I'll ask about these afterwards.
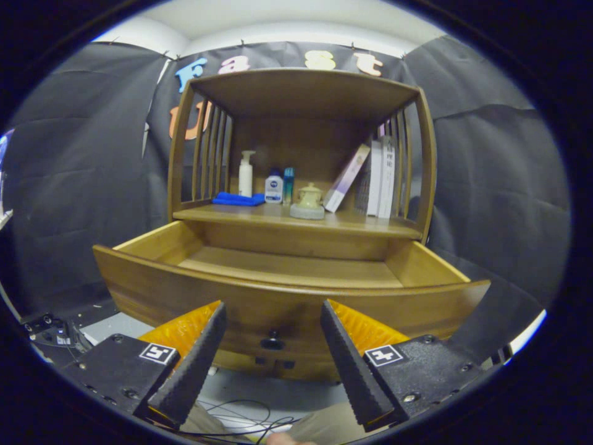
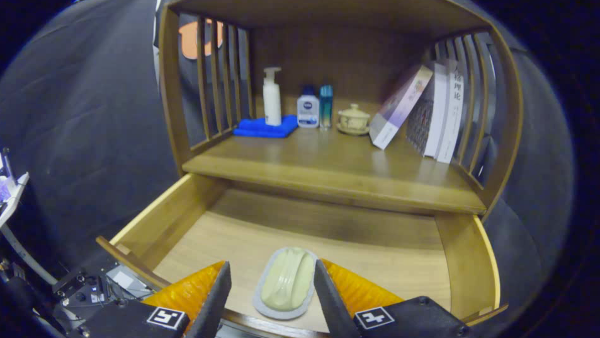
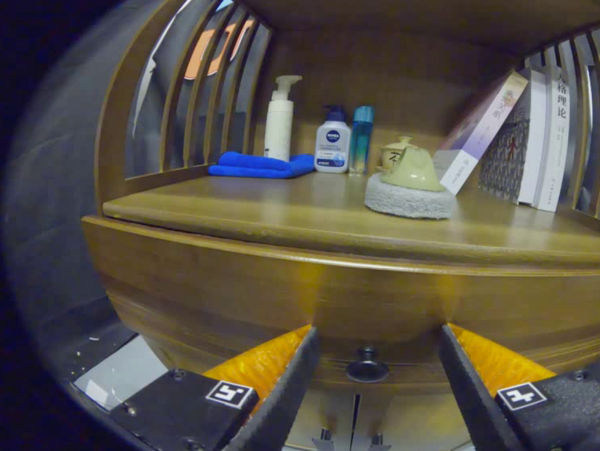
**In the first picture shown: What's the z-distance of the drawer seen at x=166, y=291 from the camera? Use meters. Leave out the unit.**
0.158

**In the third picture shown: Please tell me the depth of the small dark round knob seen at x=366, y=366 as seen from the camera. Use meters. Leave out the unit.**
0.127

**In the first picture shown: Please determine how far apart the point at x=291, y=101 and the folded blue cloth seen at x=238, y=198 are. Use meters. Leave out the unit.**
0.376

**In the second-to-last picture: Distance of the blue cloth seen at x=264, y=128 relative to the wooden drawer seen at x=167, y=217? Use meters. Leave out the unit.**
0.312

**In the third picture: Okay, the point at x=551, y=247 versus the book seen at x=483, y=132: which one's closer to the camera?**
point at x=551, y=247

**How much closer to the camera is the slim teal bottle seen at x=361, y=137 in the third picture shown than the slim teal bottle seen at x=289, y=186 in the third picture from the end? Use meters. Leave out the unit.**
0.250

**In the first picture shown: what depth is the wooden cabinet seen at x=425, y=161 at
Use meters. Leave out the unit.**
0.346

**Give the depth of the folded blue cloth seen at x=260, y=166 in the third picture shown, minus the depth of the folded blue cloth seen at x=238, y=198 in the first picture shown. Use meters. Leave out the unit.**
-0.205

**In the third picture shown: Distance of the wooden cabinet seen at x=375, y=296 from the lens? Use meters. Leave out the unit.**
0.128

